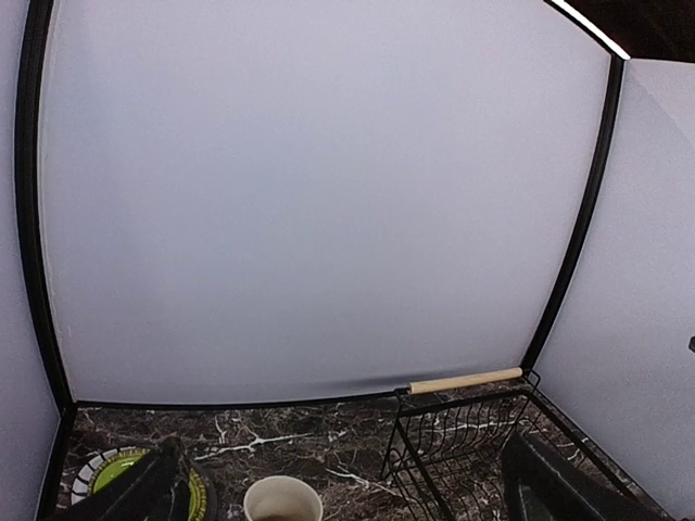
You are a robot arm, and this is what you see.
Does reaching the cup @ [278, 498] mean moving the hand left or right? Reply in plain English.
My answer: left.
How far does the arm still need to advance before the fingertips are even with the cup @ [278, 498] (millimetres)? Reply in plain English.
Around 190 mm forward.
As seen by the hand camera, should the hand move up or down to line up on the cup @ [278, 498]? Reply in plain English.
Should be down.
